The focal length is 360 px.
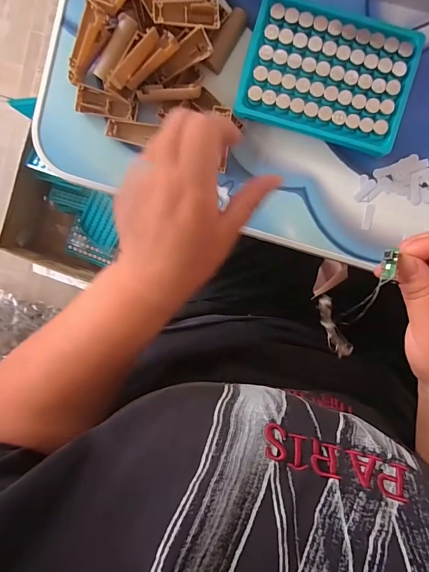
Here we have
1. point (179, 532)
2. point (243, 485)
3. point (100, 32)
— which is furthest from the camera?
point (100, 32)

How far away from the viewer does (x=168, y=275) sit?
0.775 ft

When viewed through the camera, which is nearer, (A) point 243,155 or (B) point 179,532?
(B) point 179,532

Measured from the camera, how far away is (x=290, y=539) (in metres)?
0.174

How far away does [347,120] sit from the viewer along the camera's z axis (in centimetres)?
29.0

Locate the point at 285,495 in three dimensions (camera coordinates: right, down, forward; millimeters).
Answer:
(37, 110, 187)

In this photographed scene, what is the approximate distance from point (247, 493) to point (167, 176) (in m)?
0.183

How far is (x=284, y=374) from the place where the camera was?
1.175 feet

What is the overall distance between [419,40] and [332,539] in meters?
0.355

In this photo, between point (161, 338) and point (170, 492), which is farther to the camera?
point (161, 338)

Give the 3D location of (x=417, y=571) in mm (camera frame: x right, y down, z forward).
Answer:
(100, 141, 172)

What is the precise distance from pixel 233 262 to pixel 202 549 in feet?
0.860

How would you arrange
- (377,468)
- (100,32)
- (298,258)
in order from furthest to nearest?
1. (298,258)
2. (100,32)
3. (377,468)

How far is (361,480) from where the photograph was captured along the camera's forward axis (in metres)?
0.198

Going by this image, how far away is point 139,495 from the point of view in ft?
0.575

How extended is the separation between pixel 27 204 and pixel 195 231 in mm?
671

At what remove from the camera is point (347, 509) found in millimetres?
187

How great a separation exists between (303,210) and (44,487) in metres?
0.272

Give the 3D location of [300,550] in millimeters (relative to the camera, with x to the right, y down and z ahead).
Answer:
(42, 130, 174)

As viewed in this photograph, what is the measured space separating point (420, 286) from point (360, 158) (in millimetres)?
135

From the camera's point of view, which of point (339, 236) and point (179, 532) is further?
point (339, 236)

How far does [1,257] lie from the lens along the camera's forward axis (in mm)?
859

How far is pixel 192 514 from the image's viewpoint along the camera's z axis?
0.165m
